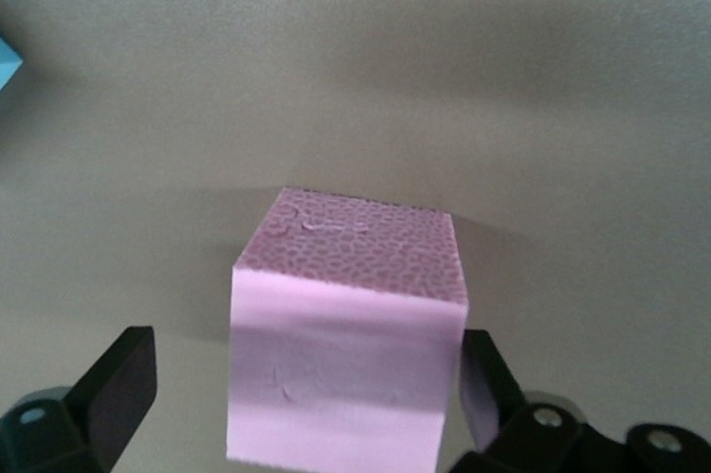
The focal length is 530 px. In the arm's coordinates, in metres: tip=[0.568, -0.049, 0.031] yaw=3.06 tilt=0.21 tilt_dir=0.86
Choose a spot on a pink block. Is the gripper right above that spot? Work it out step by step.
Pink block: pixel (347, 340)
Going straight down, the gripper lands at: (307, 360)
Offset right in the image ~ 0.015 m
Offset up in the image ~ 0.021 m
Image right, in the arm's axes = (cos(yaw), sin(yaw)) = (cos(3.06), sin(3.06)) = (-0.997, 0.082)
Image up, in the arm's axes = (-sin(yaw), cos(yaw)) = (-0.082, -0.997)
Move = offset right * image right + offset up * image up = 0.015 * (-0.997, 0.082) + 0.021 * (-0.082, -0.997) = (-0.017, -0.020) m
New position = tip + move = (0.568, -0.049) + (-0.017, -0.020) = (0.551, -0.069) m
Distance to move = sqrt((-0.017)**2 + (-0.020)**2) = 0.026 m
Lined up (within 0.02 m)? 0.026 >= 0.02, so no
